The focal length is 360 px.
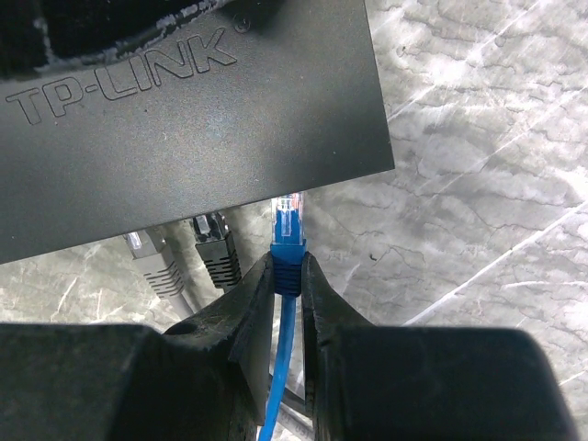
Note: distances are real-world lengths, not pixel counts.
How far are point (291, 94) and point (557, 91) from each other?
0.097m

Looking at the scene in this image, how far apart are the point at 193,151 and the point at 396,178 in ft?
0.255

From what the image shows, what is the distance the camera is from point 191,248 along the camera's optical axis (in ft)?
0.526

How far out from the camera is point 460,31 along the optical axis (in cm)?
12.4

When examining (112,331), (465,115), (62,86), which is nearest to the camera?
(112,331)

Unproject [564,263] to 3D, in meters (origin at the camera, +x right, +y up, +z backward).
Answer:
(0.112, -0.019, -0.151)

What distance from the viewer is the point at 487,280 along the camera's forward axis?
0.157 meters

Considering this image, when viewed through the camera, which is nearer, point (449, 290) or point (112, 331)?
point (112, 331)

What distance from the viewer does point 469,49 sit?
12.6 centimetres

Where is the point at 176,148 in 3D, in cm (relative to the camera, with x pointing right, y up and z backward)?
(-4.1, 2.3, -11.8)

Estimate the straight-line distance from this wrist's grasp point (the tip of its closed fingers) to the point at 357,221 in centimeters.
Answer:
3.4

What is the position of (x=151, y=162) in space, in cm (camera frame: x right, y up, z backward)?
(-5.0, 1.9, -12.0)

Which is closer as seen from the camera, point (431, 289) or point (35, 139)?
point (35, 139)

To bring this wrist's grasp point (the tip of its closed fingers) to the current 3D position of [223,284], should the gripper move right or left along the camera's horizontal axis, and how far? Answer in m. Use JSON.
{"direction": "left", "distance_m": 0.027}

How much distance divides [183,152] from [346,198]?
66mm

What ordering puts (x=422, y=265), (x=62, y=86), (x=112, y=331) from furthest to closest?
(x=422, y=265)
(x=62, y=86)
(x=112, y=331)

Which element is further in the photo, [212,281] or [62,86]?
[212,281]

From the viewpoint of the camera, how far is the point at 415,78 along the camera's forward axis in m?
0.131

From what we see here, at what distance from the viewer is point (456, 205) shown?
146mm

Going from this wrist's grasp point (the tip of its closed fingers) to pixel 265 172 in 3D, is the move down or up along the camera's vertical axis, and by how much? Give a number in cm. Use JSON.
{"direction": "up", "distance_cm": 3.4}

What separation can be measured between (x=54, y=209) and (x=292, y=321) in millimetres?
98

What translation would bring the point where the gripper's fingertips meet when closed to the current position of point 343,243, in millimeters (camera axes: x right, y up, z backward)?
(23, 8, -6)

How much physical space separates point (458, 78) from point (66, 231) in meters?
0.153

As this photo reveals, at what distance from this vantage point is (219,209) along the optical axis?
125mm

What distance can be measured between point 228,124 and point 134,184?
0.128ft

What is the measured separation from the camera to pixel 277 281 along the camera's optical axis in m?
0.141

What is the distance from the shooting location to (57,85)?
11.3 cm
